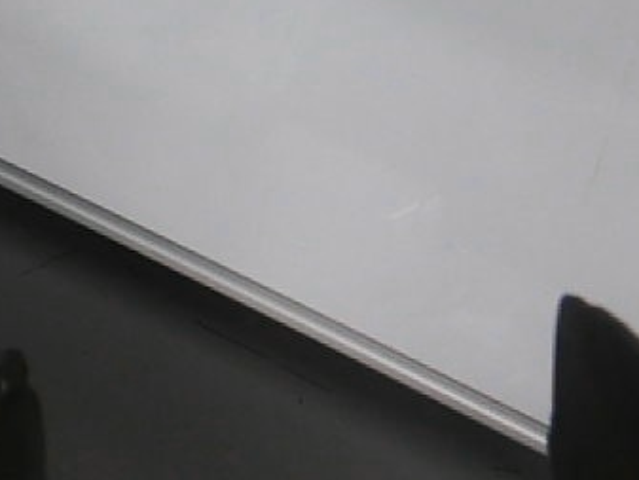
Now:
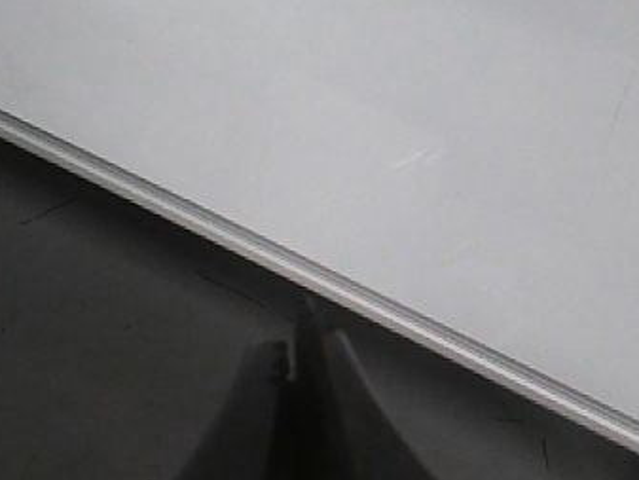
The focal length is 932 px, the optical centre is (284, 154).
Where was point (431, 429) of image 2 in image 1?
[428, 479]
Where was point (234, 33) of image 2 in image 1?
[237, 92]
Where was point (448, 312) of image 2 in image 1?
[441, 357]
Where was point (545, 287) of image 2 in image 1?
[532, 333]
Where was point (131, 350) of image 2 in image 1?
[130, 399]
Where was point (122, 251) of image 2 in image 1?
[122, 300]
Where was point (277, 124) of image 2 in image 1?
[278, 178]
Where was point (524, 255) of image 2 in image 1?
[512, 302]
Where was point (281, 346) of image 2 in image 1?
on the gripper
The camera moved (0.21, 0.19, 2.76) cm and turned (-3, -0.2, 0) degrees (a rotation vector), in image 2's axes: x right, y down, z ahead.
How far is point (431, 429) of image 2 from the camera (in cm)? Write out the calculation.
Match in image 1: (428, 479)
Lens distortion: small
With the camera's turn undone = (428, 479) rotated by (3, 0.2, 0) degrees = (429, 425)
Shift in y = 425 - 429 = -4 px, too small to triangulate
Depth ≈ 116.6 cm
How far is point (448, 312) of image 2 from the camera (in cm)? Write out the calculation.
Match in image 1: (441, 357)
Lens distortion: small
With the camera's turn undone = (441, 357) rotated by (3, 0.2, 0) degrees = (443, 307)
Shift in x = 443 - 448 = -5 px, too small to triangulate
Depth ≈ 49.0 cm
